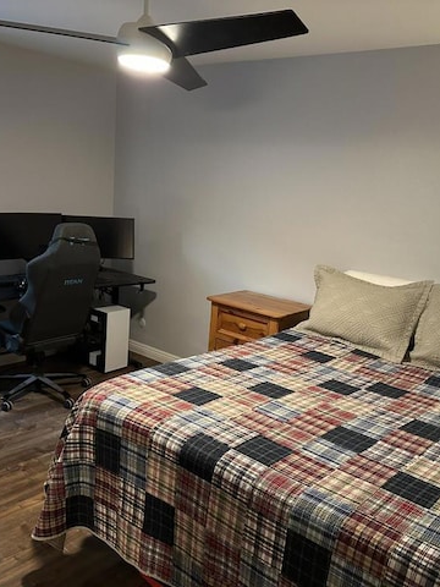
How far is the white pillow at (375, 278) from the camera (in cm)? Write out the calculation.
Opposite edges: (344, 271), (412, 282)
Real size: about 39.3 cm
Apparent size = sqrt((412 - 344)^2 + (282 - 271)^2) = 69 px
Focal length: about 550 px
Distance = focal length * real size / apparent size = 550 * 39.3 / 69 = 313.3 cm
